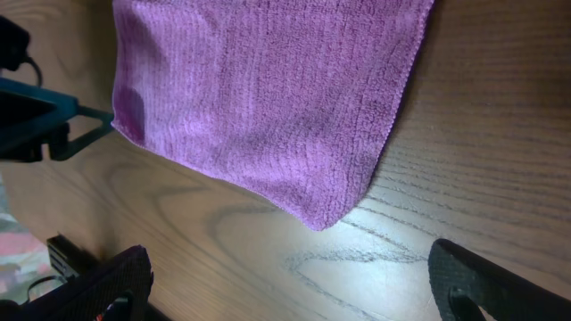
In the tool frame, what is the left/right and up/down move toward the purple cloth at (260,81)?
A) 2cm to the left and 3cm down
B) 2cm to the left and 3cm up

B)

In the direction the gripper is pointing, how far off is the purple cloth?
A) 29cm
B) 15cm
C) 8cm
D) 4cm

B)

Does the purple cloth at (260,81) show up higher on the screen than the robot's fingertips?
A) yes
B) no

A)

